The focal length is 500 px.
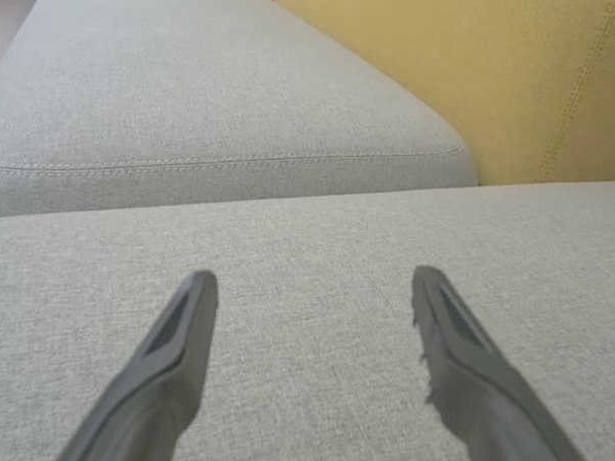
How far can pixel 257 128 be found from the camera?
0.501m

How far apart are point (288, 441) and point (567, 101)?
20.24 inches

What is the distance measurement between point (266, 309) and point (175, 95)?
14.28 inches

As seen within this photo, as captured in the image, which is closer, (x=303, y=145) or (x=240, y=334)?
(x=240, y=334)

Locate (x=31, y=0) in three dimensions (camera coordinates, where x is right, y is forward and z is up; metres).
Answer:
(-1.443, 2.584, 1.207)

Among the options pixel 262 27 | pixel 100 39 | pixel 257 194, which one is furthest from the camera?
pixel 262 27

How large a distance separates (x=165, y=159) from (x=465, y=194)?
0.871 feet

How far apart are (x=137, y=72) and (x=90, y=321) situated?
0.416 m

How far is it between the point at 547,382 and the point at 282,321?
0.115 m

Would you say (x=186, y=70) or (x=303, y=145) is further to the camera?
(x=186, y=70)

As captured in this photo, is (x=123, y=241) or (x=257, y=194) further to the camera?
(x=257, y=194)

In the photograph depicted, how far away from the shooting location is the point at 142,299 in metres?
0.227

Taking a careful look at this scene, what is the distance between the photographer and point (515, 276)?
26.9 centimetres

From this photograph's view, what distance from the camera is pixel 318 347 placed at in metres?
0.208

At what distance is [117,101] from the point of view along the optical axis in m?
0.495

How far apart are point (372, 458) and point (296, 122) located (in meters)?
0.405

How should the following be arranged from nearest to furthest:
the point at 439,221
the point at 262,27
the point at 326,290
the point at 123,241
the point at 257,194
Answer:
the point at 326,290
the point at 123,241
the point at 439,221
the point at 257,194
the point at 262,27

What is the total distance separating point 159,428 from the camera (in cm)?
7.3

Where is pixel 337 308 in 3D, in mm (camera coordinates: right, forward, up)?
(14, 232, -37)

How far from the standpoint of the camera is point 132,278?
0.242m

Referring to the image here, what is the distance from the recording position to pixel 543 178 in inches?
22.72

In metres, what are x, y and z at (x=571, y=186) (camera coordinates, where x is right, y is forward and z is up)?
(0.238, 0.443, 0.039)

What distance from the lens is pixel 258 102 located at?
53.4 cm
